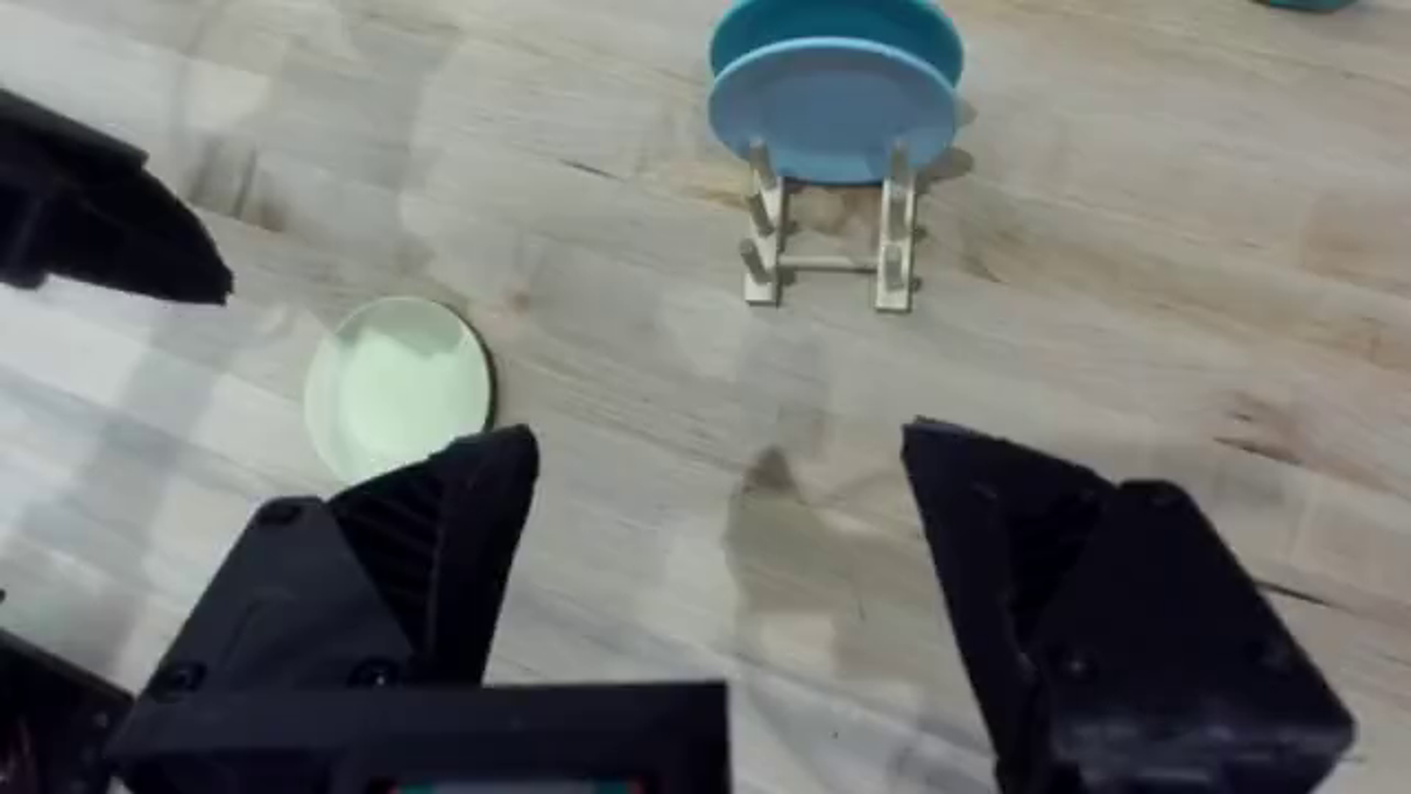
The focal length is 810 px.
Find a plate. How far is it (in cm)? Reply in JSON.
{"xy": [830, 98], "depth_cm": 35.2}
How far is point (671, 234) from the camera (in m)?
0.45
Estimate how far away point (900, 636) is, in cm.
40.2
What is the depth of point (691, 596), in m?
0.42
